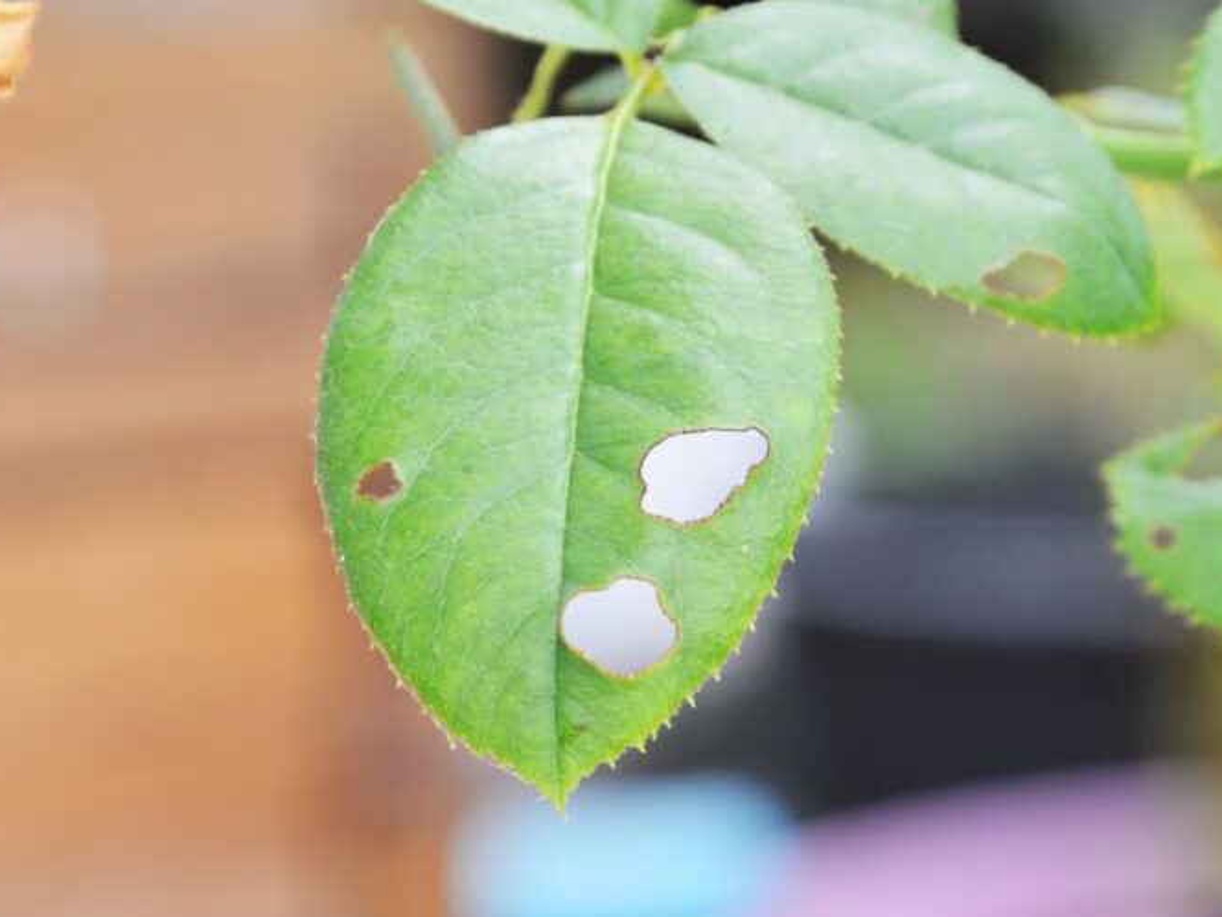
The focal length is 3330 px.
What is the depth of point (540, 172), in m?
0.272
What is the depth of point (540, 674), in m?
0.257
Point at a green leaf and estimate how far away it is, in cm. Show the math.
Position in the image: (573, 431)
Endpoints: (510, 765), (635, 126)
Apparent size = √((635 - 510)² + (765 - 126)²) = 651 px
Physical size ≈ 5.1 cm
Depth = focal length × physical size / apparent size = 3330 × 5.1 / 651 = 26.1 cm
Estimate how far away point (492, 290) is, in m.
0.265
